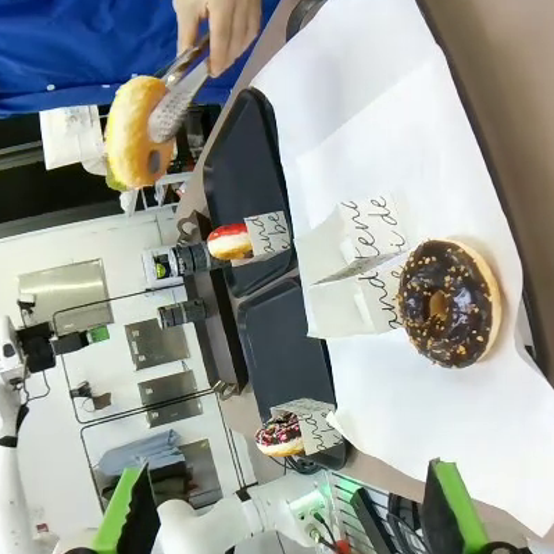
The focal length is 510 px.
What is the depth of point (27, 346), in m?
0.805
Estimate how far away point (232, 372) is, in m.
0.946
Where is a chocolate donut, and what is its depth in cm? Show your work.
Pixel: (450, 303)
Opposite edges: (449, 240), (449, 367)
Span in the image = 367 - 240 = 127 px
Physical span ≈ 9.3 cm
Depth = focal length * physical span / span in the image = 510 * 9.3 / 127 = 37.3 cm
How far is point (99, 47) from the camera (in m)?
0.598
